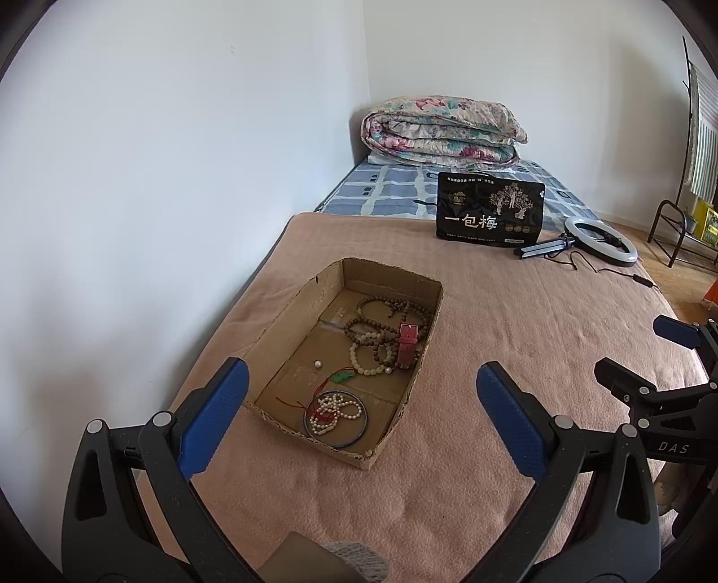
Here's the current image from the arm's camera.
Is it the case that the spot at (437, 487) lies farther from the camera than the green pendant @ (342, 377)? no
how far the open-topped cardboard box @ (287, 328) from the loose pearl @ (317, 364)
Measure in cm. Digits only. 6.0
Is it the open-topped cardboard box @ (287, 328) or the red watch strap @ (407, 345) that's closer to the camera? red watch strap
How far is the pink blanket @ (516, 323) from where the picture was taken in cm? Digits only. 36.8
Depth of the loose pearl @ (317, 364) from the viewer in cm? Digits only. 33.1
What depth would a depth sensor at the camera report for the spot at (304, 341) in cm? Digits only. 36.8
How far is the spot at (534, 297) from where the picture was taken in cm? Digits only. 41.0
If you measured straight from the spot at (534, 297) to the spot at (363, 342) with a ruler, what would you get in cm? Digits only. 30.7
